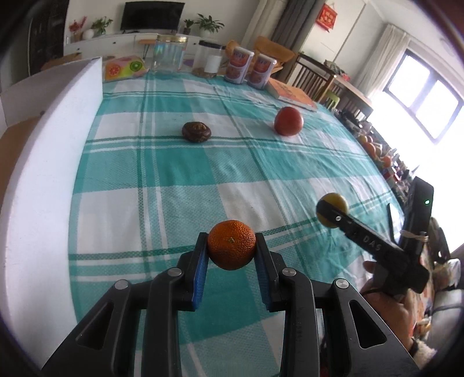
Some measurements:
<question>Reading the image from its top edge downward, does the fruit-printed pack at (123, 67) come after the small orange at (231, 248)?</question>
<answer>No</answer>
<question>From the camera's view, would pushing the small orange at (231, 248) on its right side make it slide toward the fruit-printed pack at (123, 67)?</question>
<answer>Yes</answer>
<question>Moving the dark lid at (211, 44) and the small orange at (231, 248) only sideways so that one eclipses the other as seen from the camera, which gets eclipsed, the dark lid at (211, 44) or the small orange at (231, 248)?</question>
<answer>The dark lid</answer>
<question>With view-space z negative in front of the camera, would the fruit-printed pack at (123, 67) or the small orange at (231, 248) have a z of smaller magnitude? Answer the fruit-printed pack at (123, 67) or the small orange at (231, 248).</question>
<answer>The small orange</answer>
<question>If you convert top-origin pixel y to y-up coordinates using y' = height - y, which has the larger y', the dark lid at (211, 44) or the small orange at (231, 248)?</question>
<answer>The dark lid</answer>
